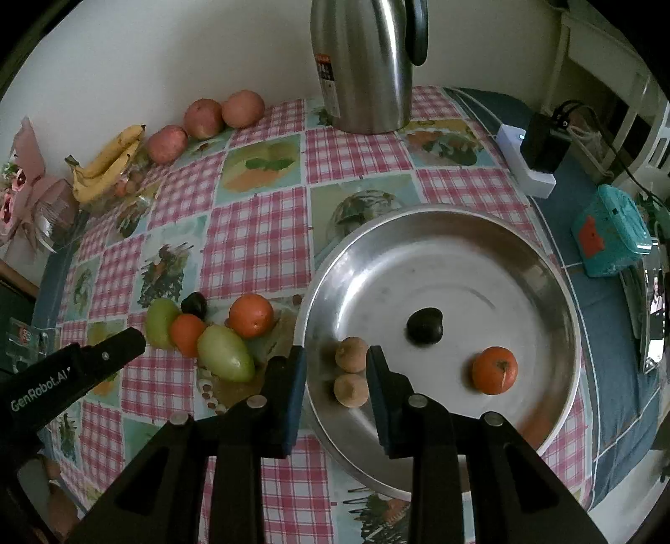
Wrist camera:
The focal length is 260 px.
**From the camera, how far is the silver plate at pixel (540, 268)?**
The depth is 17.0cm.

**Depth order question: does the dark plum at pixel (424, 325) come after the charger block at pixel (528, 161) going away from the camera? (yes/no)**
No.

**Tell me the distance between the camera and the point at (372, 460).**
The depth is 14.6cm.

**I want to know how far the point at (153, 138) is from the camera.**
Its depth is about 31.6cm.

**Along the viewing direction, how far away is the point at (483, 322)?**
18.9cm.

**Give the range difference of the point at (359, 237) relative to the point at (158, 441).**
It's 14.7cm deeper.

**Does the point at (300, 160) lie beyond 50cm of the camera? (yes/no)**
No.

